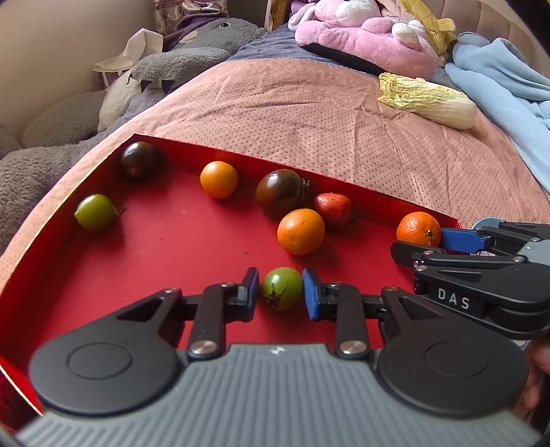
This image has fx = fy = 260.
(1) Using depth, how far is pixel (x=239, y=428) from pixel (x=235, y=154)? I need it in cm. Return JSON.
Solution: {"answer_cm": 20.0}
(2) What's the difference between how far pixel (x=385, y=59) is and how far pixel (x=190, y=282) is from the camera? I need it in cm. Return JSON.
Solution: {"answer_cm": 27.3}
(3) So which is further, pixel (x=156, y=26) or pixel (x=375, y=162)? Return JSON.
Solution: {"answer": "pixel (x=156, y=26)"}
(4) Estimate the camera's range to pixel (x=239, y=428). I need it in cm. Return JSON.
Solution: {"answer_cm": 3.5}
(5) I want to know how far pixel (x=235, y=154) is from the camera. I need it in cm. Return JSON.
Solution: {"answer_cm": 21.2}
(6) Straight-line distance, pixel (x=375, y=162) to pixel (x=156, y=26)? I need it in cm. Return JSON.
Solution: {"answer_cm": 146.6}
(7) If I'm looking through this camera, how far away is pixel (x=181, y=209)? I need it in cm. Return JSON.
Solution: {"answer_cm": 20.5}
